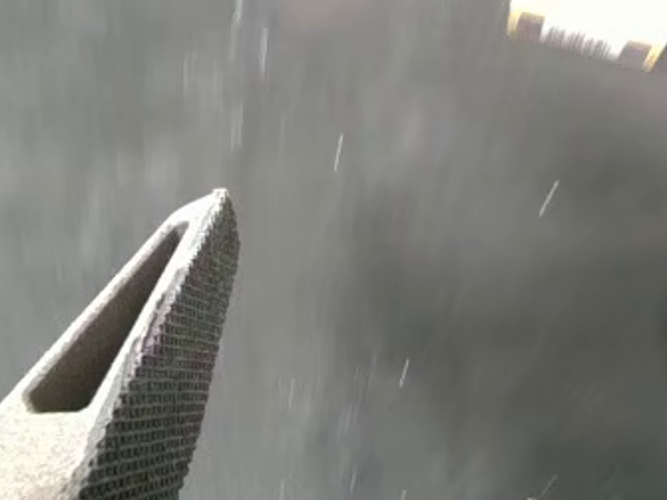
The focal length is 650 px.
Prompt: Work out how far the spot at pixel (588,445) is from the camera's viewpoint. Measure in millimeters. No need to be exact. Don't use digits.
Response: One hundred eighty-seven millimetres.

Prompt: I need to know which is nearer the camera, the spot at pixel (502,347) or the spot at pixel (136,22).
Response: The spot at pixel (502,347).

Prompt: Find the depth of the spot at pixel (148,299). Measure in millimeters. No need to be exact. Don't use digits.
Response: One hundred millimetres.

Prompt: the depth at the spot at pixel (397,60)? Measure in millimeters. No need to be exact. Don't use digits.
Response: Two hundred forty-seven millimetres.

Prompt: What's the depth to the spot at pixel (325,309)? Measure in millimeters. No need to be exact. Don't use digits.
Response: Two hundred fifteen millimetres.

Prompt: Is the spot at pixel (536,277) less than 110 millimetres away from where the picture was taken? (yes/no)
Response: No.

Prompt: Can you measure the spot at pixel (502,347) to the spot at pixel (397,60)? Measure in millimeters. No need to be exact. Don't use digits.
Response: One hundred eighteen millimetres.

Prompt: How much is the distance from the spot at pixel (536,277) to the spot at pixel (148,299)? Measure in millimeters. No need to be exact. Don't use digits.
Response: One hundred forty-three millimetres.

